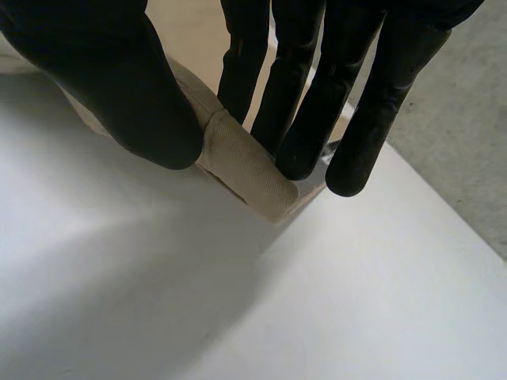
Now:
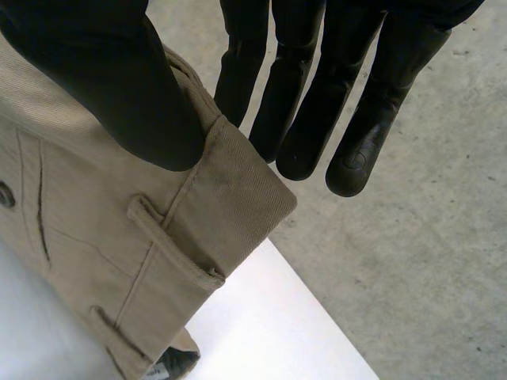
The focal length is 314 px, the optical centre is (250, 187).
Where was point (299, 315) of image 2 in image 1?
[432, 216]
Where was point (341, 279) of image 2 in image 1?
[486, 173]
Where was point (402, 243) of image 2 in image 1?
out of view
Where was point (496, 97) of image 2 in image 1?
out of view
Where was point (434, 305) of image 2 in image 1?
out of view
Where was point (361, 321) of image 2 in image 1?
out of view
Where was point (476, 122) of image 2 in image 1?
out of view
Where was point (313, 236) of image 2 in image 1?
[443, 119]
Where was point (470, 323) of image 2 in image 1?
out of view
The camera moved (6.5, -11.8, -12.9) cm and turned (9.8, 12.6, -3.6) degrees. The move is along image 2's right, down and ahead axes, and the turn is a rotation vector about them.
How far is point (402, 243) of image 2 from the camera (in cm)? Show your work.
In image 1: out of view, so can't triangulate
Depth ≈ 66.5 cm
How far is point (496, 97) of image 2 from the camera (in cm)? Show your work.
In image 1: out of view, so can't triangulate
Depth ≈ 58.3 cm
